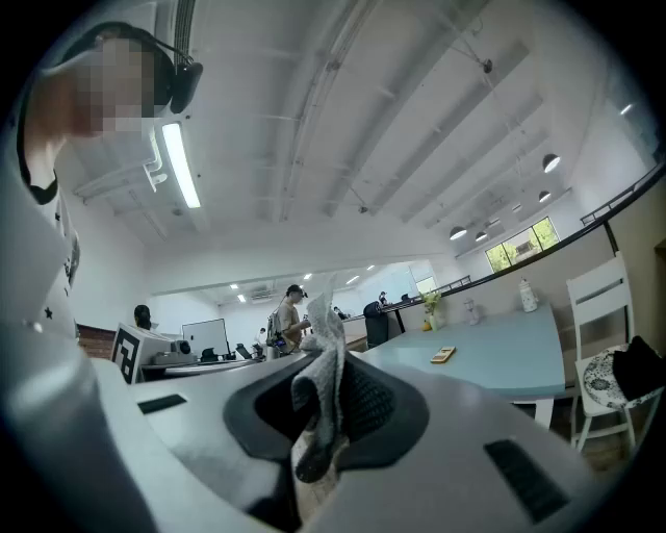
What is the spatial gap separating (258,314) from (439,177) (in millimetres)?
7426

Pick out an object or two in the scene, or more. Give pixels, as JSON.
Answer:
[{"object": "grey-white cloth", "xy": [323, 401]}]

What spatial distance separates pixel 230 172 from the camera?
1967 millimetres

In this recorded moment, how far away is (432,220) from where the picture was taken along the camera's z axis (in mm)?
4918

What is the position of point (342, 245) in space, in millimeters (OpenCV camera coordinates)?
(203, -602, 3590)

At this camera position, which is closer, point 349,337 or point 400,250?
point 349,337

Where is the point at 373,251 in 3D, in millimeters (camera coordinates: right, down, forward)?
(979, -499, 3865)

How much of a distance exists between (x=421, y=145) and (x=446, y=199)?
2308 mm

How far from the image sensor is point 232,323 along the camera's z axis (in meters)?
5.156

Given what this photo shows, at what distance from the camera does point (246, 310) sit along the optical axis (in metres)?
5.503

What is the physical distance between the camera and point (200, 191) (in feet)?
6.478

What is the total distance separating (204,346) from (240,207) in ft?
10.357

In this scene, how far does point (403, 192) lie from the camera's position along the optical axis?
12.191 ft

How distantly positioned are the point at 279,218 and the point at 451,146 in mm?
4095

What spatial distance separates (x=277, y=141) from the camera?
1699 millimetres

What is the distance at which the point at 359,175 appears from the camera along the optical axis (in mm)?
2962

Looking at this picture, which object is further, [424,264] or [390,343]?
[424,264]

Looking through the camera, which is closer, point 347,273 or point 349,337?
point 349,337
